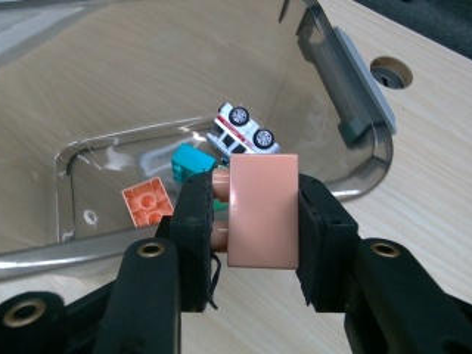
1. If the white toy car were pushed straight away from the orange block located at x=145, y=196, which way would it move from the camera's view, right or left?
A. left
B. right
B.
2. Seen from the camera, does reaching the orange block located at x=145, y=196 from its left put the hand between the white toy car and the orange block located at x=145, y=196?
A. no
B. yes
A.
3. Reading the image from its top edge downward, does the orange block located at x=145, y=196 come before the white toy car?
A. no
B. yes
A.
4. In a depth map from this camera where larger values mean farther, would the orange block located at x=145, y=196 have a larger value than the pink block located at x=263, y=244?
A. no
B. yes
B.
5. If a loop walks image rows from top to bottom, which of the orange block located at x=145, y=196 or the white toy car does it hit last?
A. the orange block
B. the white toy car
A.
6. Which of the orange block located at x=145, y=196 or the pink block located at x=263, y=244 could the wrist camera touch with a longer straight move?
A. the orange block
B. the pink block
A.
